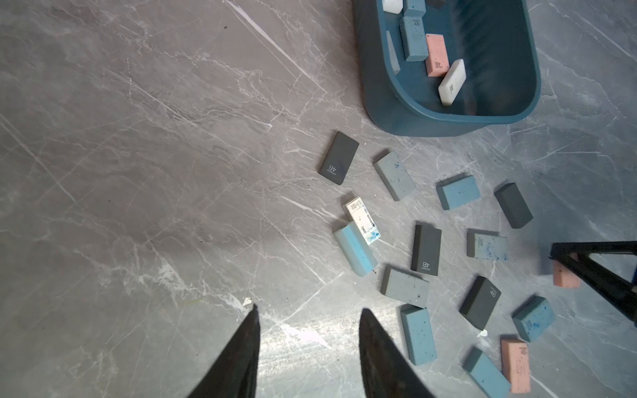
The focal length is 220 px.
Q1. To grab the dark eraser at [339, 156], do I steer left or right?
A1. right

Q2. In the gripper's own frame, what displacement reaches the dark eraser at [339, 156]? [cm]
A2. right: 2.7; up: 2.1; forward: 14.9

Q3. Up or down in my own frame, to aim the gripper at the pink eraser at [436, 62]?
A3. up

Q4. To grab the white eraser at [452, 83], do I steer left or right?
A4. right

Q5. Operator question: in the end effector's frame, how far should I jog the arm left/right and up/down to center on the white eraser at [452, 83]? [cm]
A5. right: 15.7; up: 8.0

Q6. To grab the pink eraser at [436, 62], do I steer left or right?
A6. right

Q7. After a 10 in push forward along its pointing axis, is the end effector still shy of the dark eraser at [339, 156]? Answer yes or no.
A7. no

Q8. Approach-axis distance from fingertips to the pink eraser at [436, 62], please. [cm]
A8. 22.9

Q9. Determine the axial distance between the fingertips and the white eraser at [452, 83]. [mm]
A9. 211

